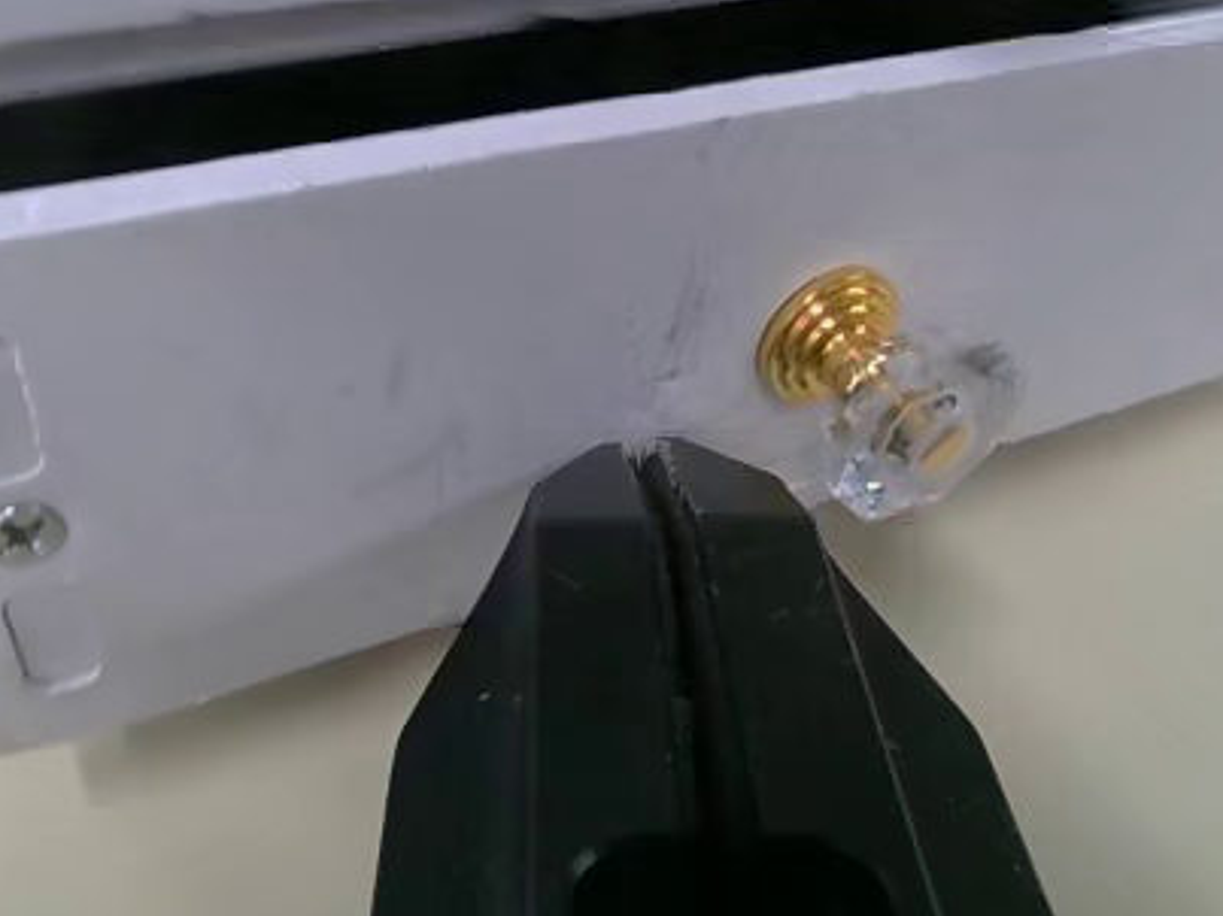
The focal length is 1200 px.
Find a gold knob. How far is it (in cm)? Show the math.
Pixel: (860, 356)
Edge pixels: (764, 329), (978, 462)
Apparent size = √((978 - 764)² + (462 - 329)²) = 252 px
True size ≈ 2.1 cm
Depth = focal length × true size / apparent size = 1200 × 2.1 / 252 = 10.0 cm
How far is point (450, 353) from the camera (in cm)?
8.6
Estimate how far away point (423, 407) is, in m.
0.088
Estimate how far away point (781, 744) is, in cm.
6.0
